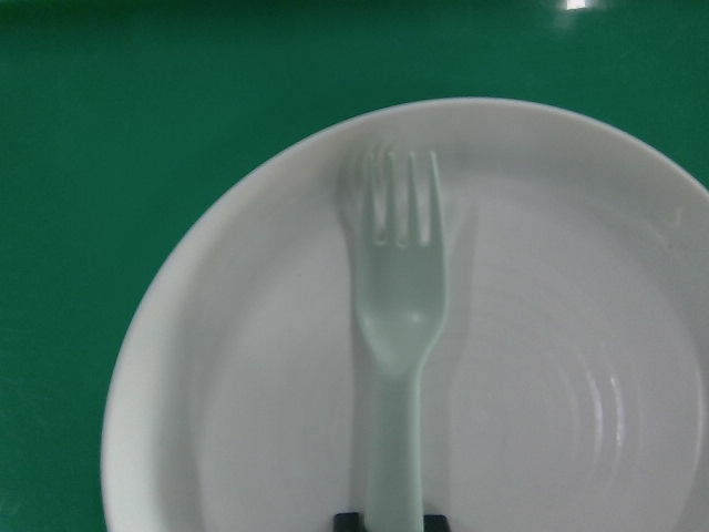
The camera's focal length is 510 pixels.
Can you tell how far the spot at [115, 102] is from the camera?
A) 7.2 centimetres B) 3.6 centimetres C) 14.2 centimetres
C
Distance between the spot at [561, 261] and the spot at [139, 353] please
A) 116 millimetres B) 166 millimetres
A
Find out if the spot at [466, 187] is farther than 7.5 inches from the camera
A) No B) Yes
A
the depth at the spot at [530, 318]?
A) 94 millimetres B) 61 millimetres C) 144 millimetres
C
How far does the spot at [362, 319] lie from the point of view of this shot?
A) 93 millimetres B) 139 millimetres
B
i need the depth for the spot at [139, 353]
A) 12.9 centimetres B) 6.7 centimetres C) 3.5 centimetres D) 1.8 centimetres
A
